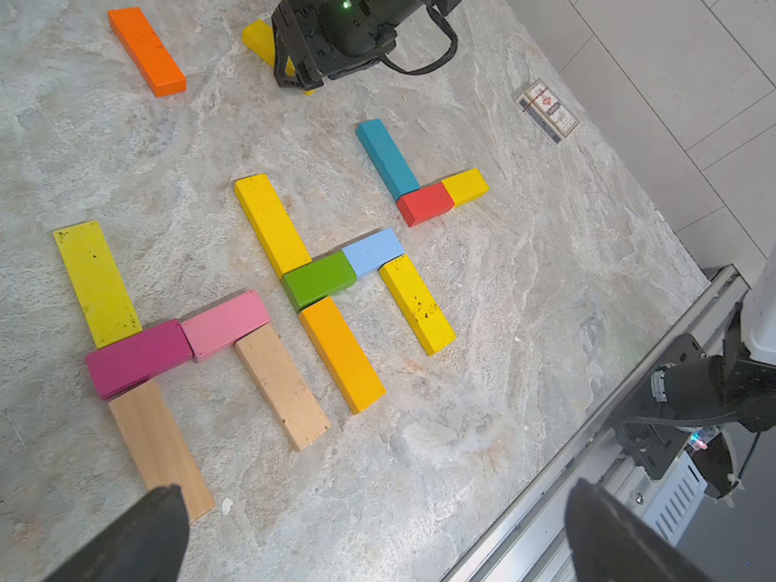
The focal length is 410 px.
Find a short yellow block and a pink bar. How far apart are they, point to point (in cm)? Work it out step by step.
Short yellow block: at (402, 277), depth ~ 38.5 cm
Pink bar: at (152, 351), depth ~ 28.2 cm
Offset across the image ~ 18.2 cm
Depth offset = 38.5 - 28.2 = 10.3 cm
Total distance = sqrt(offset across the image**2 + depth offset**2) = sqrt(18.2**2 + 10.3**2) = 20.9 cm
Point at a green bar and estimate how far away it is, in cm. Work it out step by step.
Location: (324, 277)
Opposite edges: (287, 295), (349, 264)
Apparent size = sqrt((349 - 287)**2 + (295 - 264)**2) = 69 px
Actual size ~ 6.1 cm
Distance = focal length * actual size / apparent size = 410 * 6.1 / 69 = 36.2 cm
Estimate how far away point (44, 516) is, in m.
0.23
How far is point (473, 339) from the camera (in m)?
0.40
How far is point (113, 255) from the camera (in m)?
0.31
